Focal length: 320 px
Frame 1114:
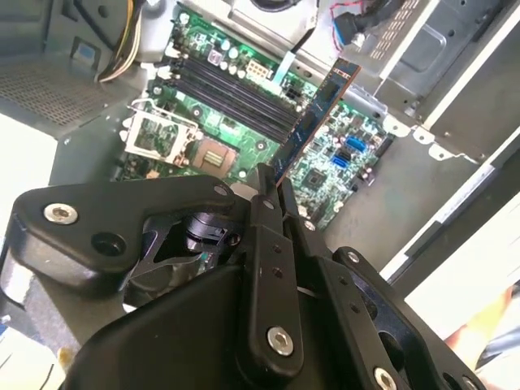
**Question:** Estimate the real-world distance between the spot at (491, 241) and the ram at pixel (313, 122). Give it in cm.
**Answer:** 41.4 centimetres

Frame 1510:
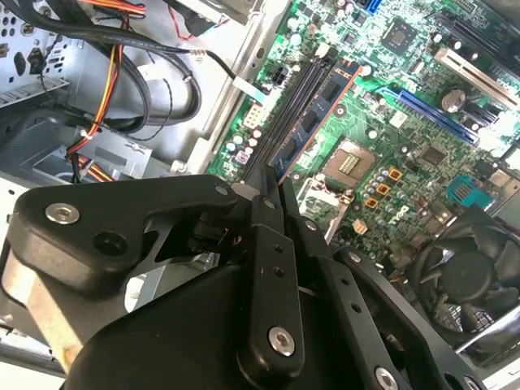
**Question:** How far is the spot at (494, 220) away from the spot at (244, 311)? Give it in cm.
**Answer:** 26.8 centimetres

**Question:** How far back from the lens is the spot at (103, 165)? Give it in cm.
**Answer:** 27.1 centimetres

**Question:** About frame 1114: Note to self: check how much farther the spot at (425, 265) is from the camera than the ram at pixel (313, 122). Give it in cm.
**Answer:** 7.6 centimetres

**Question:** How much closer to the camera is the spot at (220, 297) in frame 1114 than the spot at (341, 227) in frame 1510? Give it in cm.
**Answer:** 27.5 centimetres

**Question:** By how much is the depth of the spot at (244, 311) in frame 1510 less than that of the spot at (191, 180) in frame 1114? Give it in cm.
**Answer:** 4.0 centimetres

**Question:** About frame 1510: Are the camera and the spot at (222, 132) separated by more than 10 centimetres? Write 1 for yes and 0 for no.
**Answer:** 1

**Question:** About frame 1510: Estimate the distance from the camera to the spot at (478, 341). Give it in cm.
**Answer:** 23.3 centimetres

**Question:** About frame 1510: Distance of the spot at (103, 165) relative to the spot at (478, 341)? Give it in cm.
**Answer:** 32.3 centimetres

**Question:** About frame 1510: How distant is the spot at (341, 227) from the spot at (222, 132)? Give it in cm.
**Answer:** 16.3 centimetres

